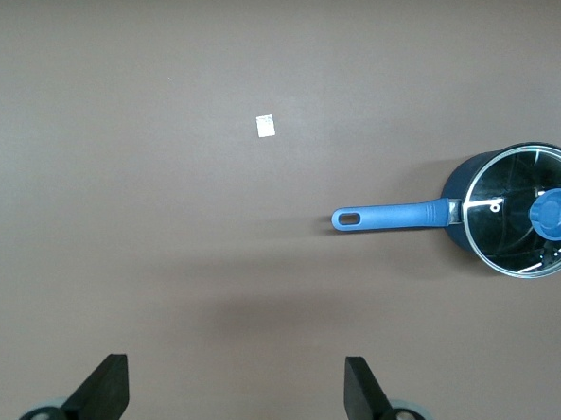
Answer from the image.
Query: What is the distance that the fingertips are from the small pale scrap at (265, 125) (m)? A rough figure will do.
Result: The Euclidean distance from the gripper fingertips to the small pale scrap at (265, 125) is 0.44 meters.
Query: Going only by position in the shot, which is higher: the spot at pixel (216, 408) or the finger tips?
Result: The finger tips are higher in the shot.
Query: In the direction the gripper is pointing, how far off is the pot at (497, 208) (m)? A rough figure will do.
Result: The forward distance from the fingertips along the tool axis to the pot at (497, 208) is 0.31 meters.
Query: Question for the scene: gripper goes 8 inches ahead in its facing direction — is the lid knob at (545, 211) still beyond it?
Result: yes
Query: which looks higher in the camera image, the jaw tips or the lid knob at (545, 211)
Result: In the camera image, the lid knob at (545, 211) appears higher than the jaw tips.
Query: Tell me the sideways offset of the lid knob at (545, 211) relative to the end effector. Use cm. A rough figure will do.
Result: The lateral move that lines the hand up with the lid knob at (545, 211) is 34 centimeters to the right.
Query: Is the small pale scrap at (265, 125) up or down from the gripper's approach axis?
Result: In the end effector's frame, the vertical direction toward the small pale scrap at (265, 125) is up.
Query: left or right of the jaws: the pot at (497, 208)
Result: In this image, the pot at (497, 208) sits on the gripper's right.
